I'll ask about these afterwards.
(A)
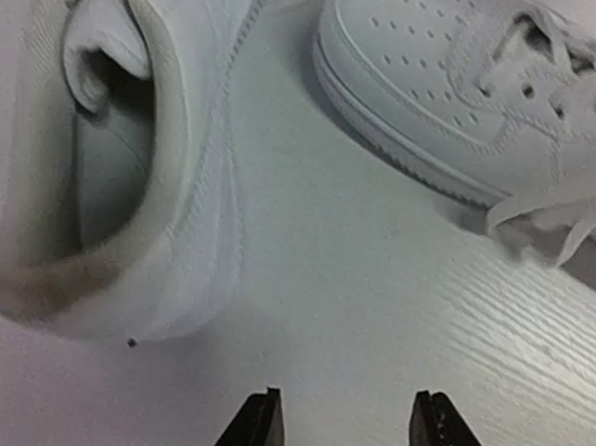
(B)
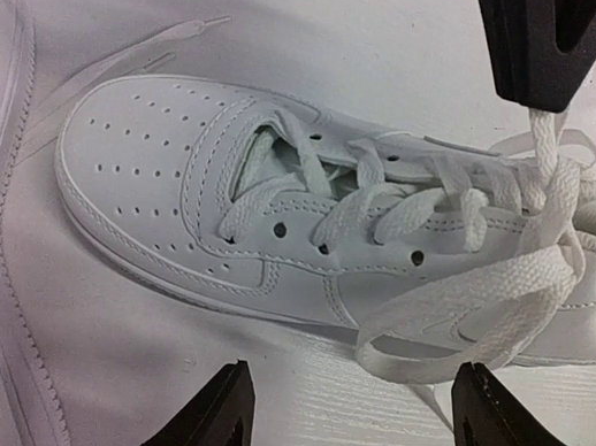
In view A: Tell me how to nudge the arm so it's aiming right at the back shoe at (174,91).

Left: 55mm, up: 41mm.

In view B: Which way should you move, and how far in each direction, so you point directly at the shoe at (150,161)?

Left: 66mm, up: 45mm.

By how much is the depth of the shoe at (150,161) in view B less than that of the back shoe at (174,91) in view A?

36mm.

